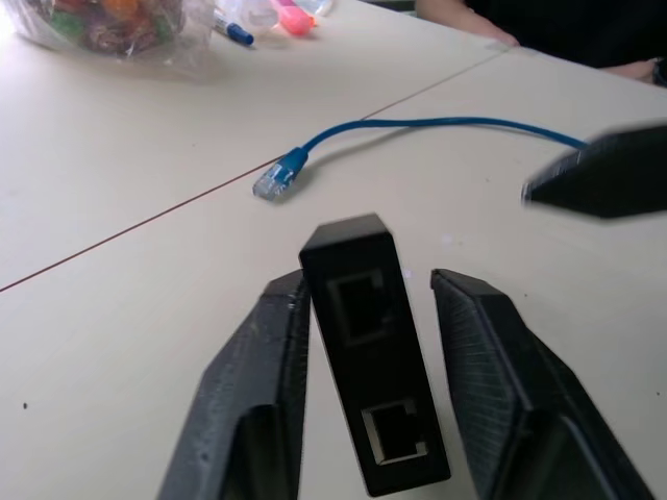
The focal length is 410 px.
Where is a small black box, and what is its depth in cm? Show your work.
Location: (370, 353)
Edge pixels: (330, 365), (418, 344)
Apparent size = √((418 − 330)² + (365 − 344)²) = 90 px
Real size ≈ 2.0 cm
Depth = focal length × real size / apparent size = 410 × 2.0 / 90 = 9.1 cm
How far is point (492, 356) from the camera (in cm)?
6.7
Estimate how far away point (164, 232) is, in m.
0.194
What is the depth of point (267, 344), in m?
0.069
